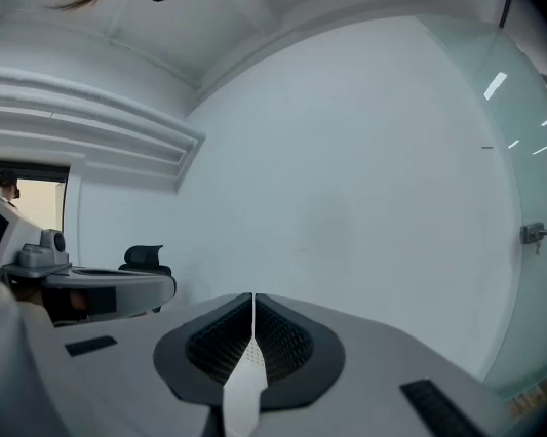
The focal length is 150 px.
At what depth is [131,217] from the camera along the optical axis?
1012 mm

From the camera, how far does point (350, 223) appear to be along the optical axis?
2.269 ft

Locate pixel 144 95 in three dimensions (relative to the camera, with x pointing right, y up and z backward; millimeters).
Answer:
(-1250, 1224, -971)

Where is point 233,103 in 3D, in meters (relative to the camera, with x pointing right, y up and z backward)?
(-0.308, 0.941, -1.052)

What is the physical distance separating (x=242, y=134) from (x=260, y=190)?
1.465 feet

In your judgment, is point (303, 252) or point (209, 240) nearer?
point (303, 252)

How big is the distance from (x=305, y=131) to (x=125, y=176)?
145.5 centimetres

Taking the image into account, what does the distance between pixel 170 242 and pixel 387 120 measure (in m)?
1.85

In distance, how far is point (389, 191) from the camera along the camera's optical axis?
0.61 m

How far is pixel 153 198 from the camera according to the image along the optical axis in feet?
3.89

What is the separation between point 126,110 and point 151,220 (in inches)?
36.44

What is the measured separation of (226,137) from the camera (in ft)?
3.51

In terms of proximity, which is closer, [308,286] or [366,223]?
[366,223]

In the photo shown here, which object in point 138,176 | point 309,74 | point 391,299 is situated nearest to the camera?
point 391,299

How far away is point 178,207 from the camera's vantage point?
52.96 inches

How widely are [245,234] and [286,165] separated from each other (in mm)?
484

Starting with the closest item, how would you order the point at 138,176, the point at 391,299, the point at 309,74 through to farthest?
the point at 391,299 → the point at 309,74 → the point at 138,176

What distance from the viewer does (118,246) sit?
90.0 cm

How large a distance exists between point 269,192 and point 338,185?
1.237 feet

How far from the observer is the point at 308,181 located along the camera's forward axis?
2.579 feet

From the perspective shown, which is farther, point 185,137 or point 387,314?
point 185,137

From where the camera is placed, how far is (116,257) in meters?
0.88

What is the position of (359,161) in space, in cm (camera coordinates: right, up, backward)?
(41.2, 26.5, -67.0)
